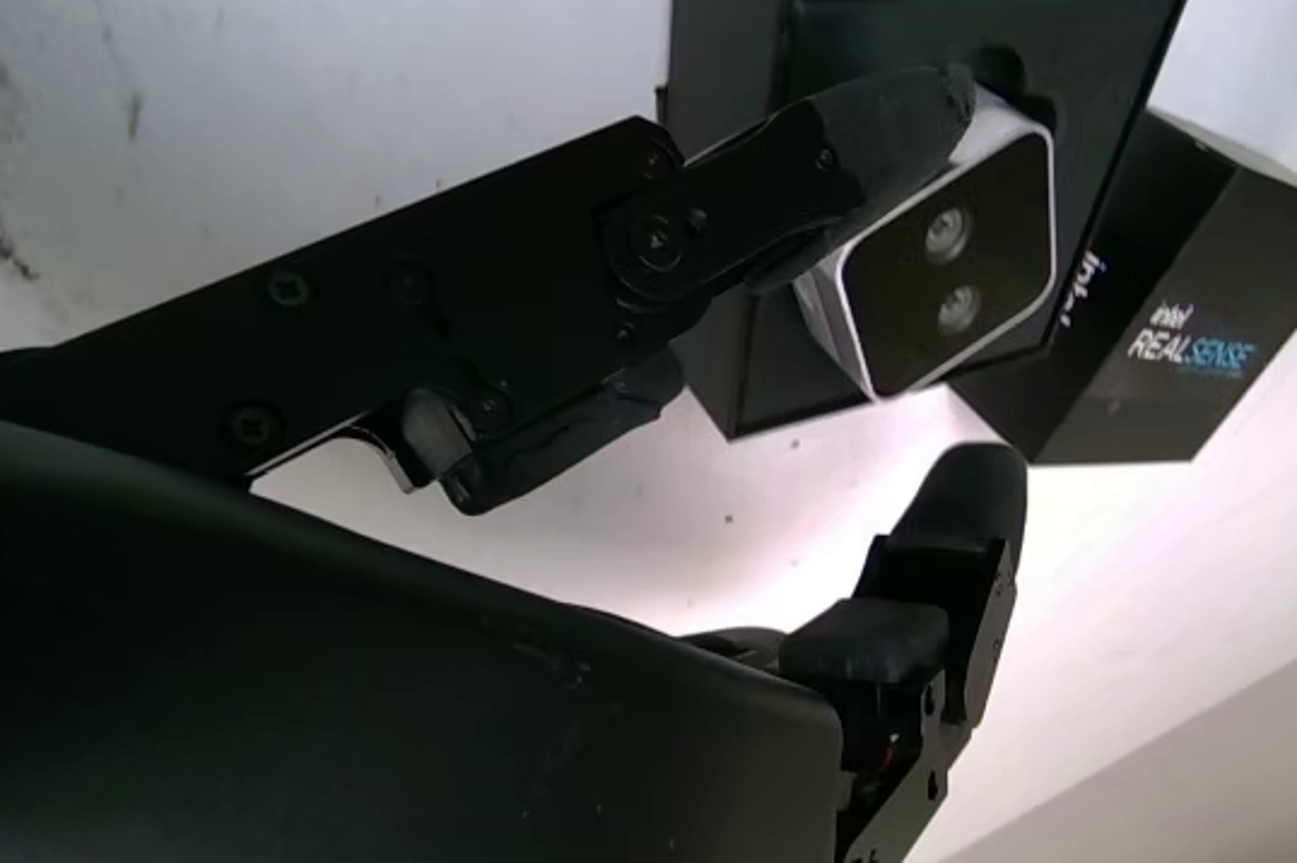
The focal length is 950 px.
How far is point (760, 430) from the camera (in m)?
0.193
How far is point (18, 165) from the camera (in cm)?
13.3
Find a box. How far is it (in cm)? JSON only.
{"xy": [1218, 247], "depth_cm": 24.4}
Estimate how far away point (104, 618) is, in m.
0.048
